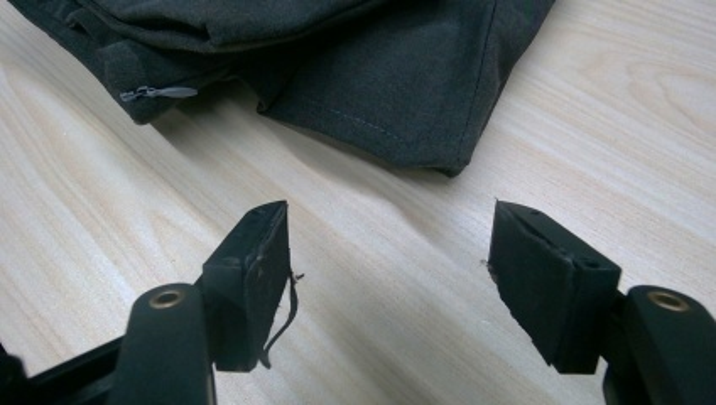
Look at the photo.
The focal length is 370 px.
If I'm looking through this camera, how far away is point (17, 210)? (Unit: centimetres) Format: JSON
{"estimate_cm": 15.5}
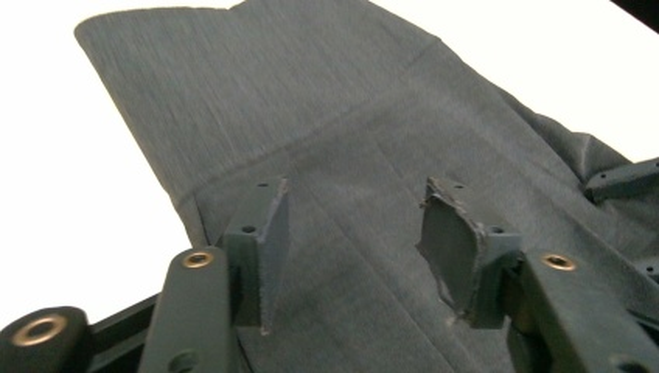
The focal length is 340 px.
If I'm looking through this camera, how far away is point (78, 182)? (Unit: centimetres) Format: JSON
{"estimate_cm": 17.4}
